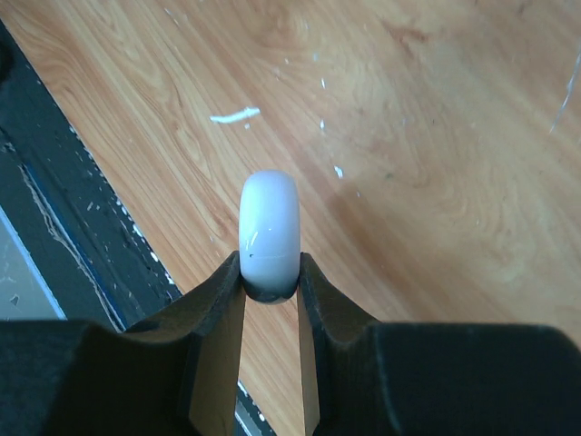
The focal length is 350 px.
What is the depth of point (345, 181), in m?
0.184
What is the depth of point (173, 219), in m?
0.236
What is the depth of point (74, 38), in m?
0.255
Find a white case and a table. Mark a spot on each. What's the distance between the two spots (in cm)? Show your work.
White case: at (269, 222), depth ≈ 11.2 cm
Table: at (437, 136), depth ≈ 16.3 cm
Gap in the image plane ≈ 8.5 cm
Depth gap = 16.3 - 11.2 = 5.1 cm
Straight-line distance = sqrt(gap in the image plane^2 + depth gap^2) = sqrt(8.5^2 + 5.1^2) = 9.9 cm
